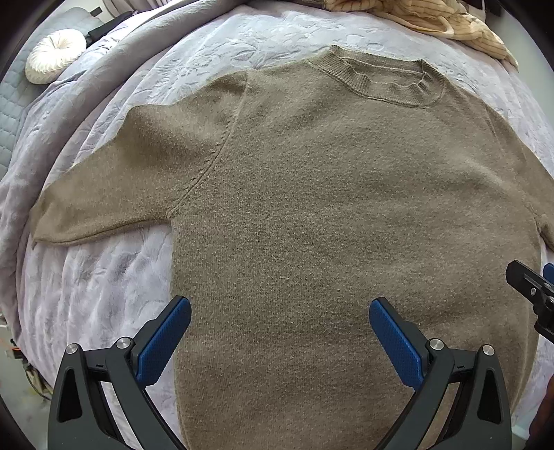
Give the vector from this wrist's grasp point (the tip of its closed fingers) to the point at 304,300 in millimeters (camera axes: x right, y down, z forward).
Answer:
(18, 10, 14)

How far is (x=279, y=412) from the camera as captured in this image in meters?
0.12

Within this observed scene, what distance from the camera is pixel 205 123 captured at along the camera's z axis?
19.2 cm

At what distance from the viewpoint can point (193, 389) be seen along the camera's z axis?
140mm

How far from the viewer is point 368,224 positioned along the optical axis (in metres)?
0.15

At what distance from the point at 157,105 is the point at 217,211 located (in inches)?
6.60

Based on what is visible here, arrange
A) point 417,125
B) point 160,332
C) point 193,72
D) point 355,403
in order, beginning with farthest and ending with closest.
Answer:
point 193,72 > point 417,125 > point 355,403 > point 160,332

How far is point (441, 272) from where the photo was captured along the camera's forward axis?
5.16 inches

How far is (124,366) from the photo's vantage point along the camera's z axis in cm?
5.0

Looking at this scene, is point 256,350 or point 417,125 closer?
point 256,350

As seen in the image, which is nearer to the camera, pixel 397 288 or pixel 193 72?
pixel 397 288

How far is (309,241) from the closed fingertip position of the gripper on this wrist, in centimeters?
4.6

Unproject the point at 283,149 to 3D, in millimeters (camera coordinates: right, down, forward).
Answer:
(4, -77, 180)

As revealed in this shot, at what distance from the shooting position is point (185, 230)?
176 mm

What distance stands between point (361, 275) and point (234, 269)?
0.09 metres

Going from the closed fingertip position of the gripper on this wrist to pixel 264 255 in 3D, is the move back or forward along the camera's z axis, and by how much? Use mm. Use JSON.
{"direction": "forward", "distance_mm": 28}

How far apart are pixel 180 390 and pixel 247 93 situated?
30.2 centimetres

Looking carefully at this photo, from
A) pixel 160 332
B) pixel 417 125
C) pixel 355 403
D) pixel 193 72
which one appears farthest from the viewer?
pixel 193 72

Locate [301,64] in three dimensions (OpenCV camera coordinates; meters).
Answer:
(0.028, -0.205, 0.195)

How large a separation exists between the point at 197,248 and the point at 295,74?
0.22m

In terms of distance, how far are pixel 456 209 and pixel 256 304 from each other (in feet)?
0.62

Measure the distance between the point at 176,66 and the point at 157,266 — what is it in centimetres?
30.6

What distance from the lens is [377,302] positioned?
0.10 m

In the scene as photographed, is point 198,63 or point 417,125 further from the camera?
point 198,63

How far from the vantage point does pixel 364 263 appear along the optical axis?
14.7cm

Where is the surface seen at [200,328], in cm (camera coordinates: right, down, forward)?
(-6.3, 7.4, 15.5)

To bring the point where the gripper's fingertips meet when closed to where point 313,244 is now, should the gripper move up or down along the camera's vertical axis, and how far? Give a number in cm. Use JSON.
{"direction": "up", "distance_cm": 2.9}
